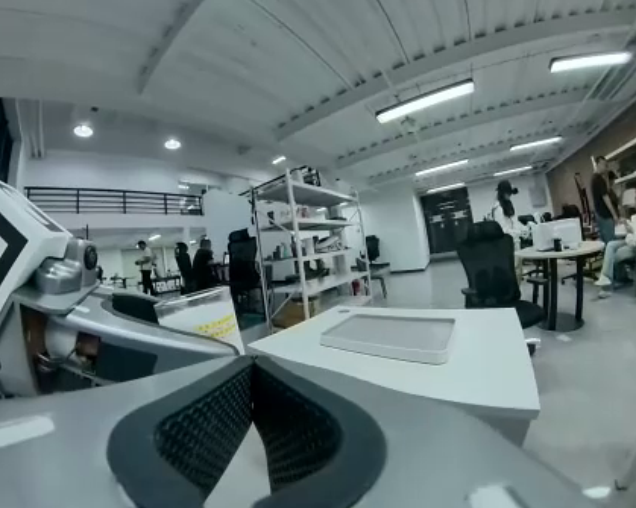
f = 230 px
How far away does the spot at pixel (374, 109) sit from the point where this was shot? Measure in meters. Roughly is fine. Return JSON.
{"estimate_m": 2.3}
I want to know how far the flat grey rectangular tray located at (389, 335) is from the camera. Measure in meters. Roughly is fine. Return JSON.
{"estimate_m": 0.5}
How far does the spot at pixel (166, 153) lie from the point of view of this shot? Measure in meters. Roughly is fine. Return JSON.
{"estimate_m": 4.7}
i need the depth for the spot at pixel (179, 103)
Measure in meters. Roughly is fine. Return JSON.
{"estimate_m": 1.4}
